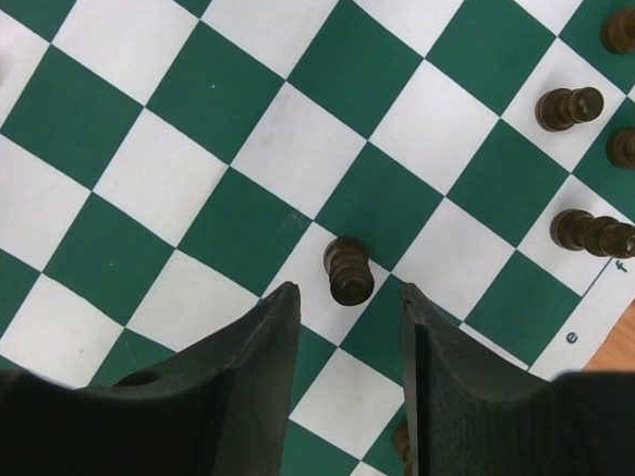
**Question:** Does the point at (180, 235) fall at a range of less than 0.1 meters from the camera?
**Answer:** no

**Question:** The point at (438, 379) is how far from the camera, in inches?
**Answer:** around 2.9 inches

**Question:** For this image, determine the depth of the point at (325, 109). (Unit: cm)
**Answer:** around 17.4 centimeters

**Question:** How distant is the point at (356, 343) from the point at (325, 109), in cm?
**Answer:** around 9.3 centimeters

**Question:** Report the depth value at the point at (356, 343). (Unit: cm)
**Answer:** around 19.0 centimeters

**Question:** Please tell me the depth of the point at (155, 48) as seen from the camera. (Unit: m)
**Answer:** around 0.172 meters

